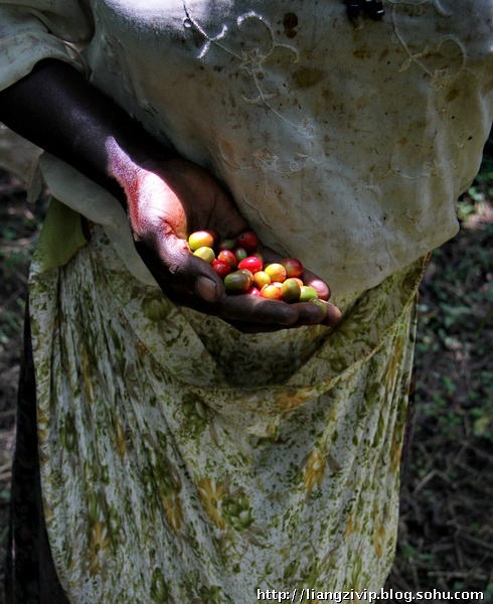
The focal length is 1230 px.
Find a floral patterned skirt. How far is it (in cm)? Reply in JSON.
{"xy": [214, 441], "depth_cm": 102.0}
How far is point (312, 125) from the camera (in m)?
0.887
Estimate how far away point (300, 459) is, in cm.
104.5
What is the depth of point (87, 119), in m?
0.934
